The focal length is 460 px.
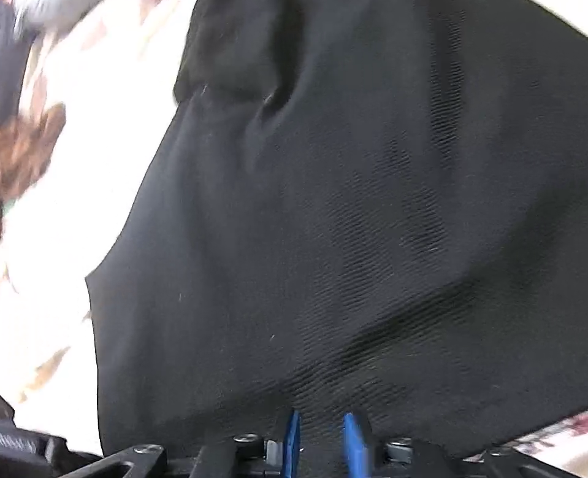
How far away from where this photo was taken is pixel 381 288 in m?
0.204

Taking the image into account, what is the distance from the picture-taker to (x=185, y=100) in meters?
0.405

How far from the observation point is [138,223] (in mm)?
345

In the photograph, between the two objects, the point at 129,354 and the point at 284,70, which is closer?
the point at 129,354

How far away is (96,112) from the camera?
0.573 m

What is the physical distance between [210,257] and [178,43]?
1.234 feet

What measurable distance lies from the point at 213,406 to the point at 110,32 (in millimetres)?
628

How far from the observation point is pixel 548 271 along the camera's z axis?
0.168 metres

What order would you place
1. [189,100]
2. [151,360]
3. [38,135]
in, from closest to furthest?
[151,360]
[189,100]
[38,135]

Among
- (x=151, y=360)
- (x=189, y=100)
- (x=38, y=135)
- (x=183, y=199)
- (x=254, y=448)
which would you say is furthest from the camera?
(x=38, y=135)

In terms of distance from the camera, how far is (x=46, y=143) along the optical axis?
1.964 ft

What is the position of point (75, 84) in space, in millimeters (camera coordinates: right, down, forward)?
(-346, -254, 644)

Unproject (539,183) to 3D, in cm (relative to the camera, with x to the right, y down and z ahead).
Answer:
(10.9, -2.9, 18.5)

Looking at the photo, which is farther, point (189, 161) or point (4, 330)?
point (4, 330)

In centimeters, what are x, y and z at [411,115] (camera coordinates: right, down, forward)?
(6.6, -7.3, 25.5)

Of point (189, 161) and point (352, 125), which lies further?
point (189, 161)

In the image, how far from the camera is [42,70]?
0.707 m

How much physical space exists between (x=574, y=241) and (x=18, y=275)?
58.3 centimetres

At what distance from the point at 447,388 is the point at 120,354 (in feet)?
0.678

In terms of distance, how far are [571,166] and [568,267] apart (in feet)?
0.161

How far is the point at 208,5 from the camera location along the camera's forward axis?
440 mm

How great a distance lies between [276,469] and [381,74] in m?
0.259

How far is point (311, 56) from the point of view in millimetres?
342
